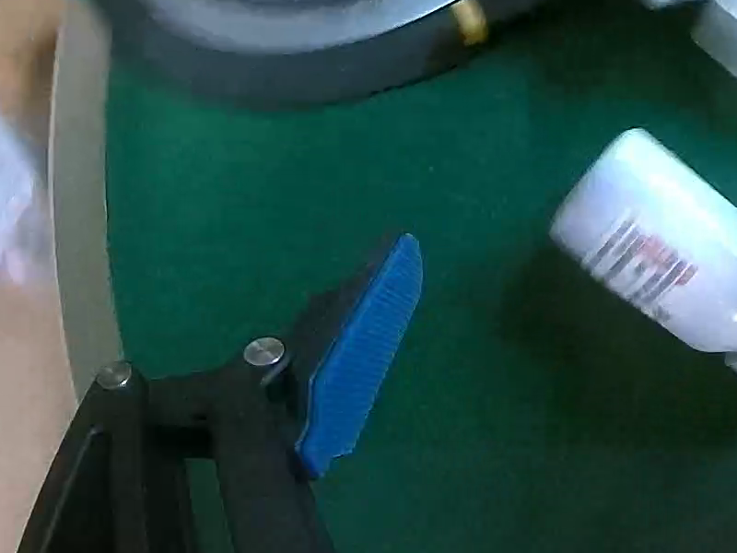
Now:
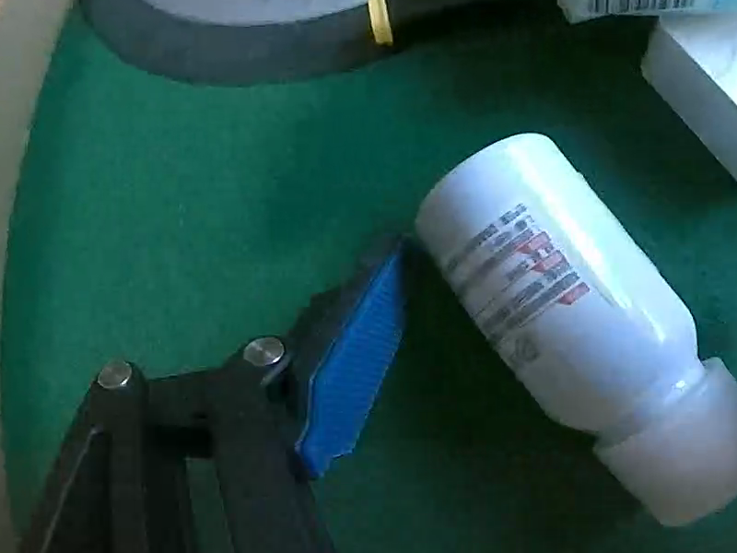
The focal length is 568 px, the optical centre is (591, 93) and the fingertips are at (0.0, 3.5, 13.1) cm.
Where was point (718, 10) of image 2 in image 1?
out of view
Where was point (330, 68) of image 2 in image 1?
[422, 74]
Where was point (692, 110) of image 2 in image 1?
out of view
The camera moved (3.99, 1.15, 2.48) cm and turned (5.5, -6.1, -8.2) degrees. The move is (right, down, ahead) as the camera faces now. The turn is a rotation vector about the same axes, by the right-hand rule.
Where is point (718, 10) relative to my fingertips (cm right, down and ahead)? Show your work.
Match in image 1: out of view, so can't triangulate
Depth ≈ 13.2 cm
Right of the camera = (x − centre x) × depth ÷ focal length = (718 − 591) × 13.2 ÷ 568 = 3.0 cm
Down from the camera = (y − centre y) × depth ÷ focal length = (10 − 93) × 13.2 ÷ 568 = -1.9 cm
From the fingertips = (right, down, depth) − fingertips = (3.0, -1.9, 13.2) − (0.0, 3.5, 13.1) = (3.0, -5.4, 0.1) cm
Would the fingertips close on that exact spot? no
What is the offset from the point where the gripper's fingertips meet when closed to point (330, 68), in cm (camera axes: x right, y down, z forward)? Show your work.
Match in image 1: (422, 74)
Lens distortion: too large to triangulate
Depth ≈ 14.4 cm
Right of the camera ≈ -7.2 cm
Down from the camera ≈ -0.7 cm
From the fingertips = (right, down, depth) − fingertips = (-7.2, -0.7, 14.4) − (0.0, 3.5, 13.1) = (-7.2, -4.2, 1.3) cm
Would the fingertips close on that exact spot? no
